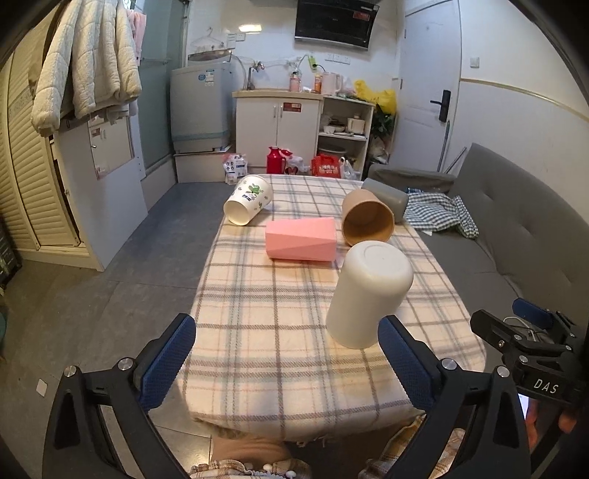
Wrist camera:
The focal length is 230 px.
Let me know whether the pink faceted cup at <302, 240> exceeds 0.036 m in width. yes
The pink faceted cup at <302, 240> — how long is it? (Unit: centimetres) around 9.7 cm
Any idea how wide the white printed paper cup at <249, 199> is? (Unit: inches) around 2.5 in
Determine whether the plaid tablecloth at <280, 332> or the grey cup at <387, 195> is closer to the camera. the plaid tablecloth
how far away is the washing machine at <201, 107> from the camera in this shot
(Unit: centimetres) around 148.1 cm
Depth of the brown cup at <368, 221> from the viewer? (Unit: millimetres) around 426 mm
